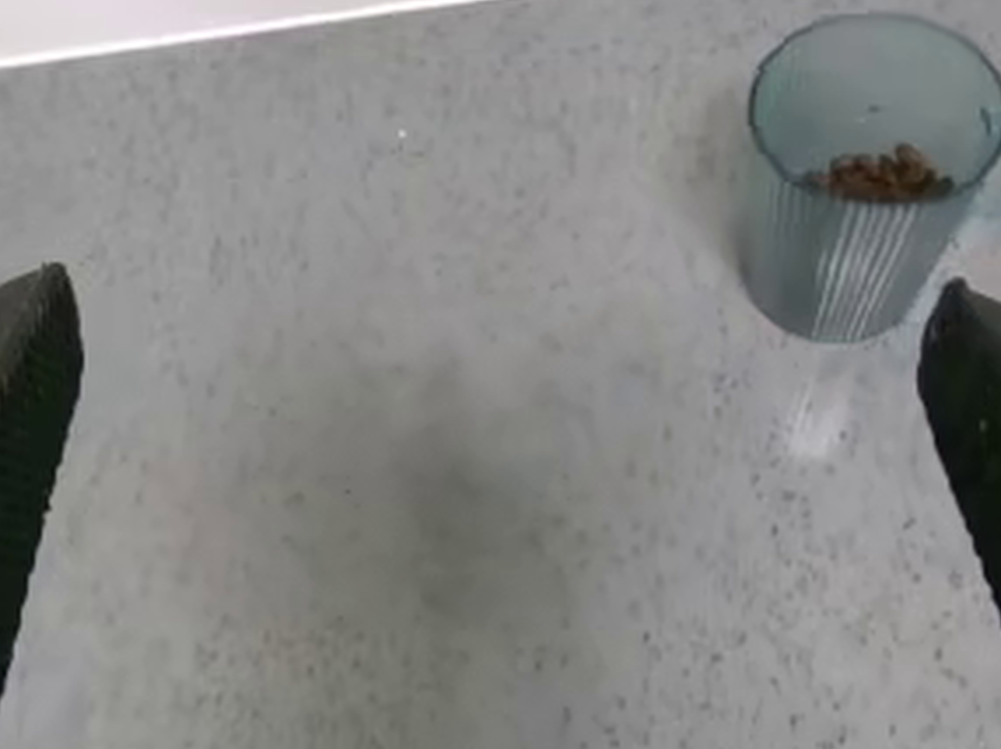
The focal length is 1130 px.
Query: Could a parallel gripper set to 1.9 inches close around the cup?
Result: No.
